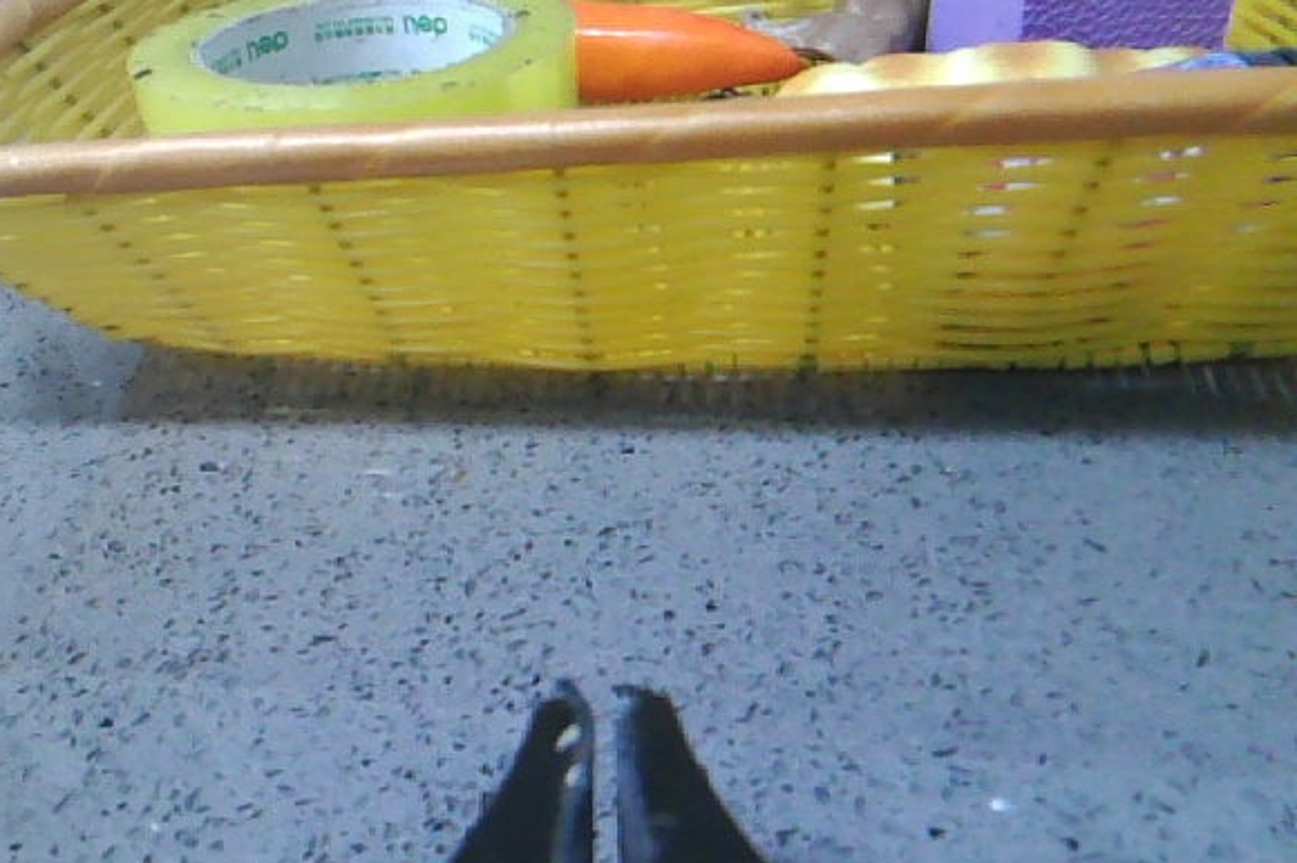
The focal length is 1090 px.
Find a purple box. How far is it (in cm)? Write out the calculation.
Position in the image: (987, 3)
Edge pixels: (933, 7), (1228, 7)
Span in pixels = 1228 - 933 = 295 px
Real span: about 8.2 cm
Depth = focal length * real span / span in pixels = 1090 * 8.2 / 295 = 30.3 cm
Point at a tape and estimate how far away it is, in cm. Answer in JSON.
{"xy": [365, 48], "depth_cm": 30.4}
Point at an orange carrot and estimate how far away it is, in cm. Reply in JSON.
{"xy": [638, 52], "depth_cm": 34.2}
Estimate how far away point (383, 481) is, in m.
0.23
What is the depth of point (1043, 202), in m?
0.18
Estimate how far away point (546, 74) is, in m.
0.26
